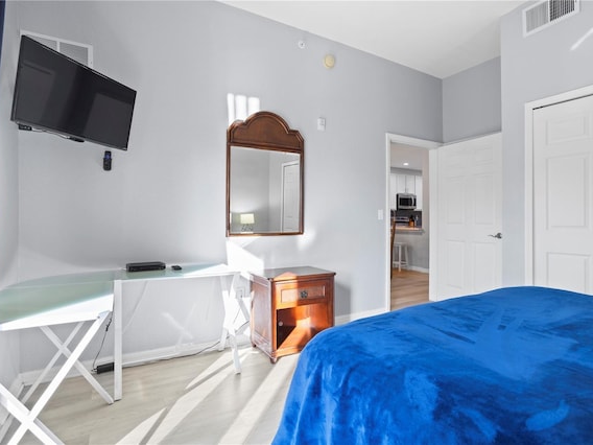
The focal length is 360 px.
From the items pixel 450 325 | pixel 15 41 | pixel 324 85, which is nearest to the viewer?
pixel 450 325

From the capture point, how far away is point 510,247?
3202 mm

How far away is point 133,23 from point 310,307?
2576 mm

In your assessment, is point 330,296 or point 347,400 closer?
point 347,400

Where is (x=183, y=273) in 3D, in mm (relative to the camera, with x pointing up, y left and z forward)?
(-334, 745, 2405)

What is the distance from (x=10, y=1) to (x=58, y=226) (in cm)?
142

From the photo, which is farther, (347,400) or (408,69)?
(408,69)

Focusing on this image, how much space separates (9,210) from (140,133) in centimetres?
96

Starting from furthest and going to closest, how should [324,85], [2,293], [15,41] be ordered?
[324,85] > [15,41] > [2,293]

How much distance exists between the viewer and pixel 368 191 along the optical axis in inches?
152

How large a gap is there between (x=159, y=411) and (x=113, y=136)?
1704mm

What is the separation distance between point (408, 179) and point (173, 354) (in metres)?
8.55

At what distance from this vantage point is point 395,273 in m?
7.00

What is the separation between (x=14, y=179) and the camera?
229 centimetres

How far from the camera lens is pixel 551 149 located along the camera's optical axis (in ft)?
9.54

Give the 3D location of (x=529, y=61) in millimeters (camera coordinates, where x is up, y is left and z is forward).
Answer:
(1393, -2016, 3039)

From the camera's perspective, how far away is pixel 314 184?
11.5 feet

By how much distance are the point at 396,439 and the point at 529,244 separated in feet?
9.49

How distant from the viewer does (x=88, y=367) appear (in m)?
2.57

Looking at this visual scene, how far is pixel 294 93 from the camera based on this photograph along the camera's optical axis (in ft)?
11.2

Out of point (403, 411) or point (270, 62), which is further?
point (270, 62)

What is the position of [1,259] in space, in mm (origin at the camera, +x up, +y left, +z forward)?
(-202, 1605, 2021)

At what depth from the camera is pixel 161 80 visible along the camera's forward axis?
2.82m
